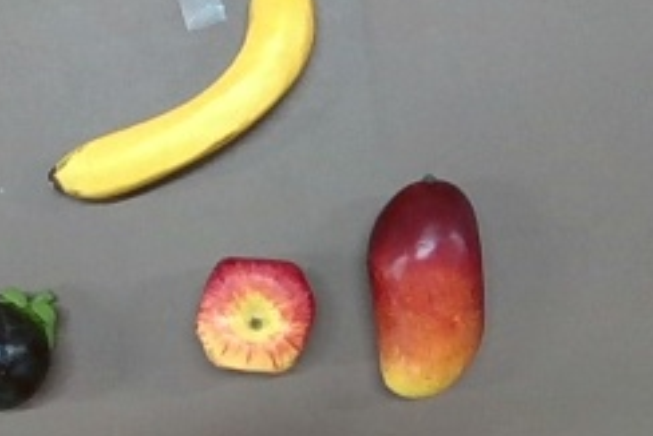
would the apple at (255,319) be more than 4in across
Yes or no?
No

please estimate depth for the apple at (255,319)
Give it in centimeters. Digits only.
55.7

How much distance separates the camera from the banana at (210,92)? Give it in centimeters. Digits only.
57.9

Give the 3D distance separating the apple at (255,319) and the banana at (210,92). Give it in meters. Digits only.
0.129

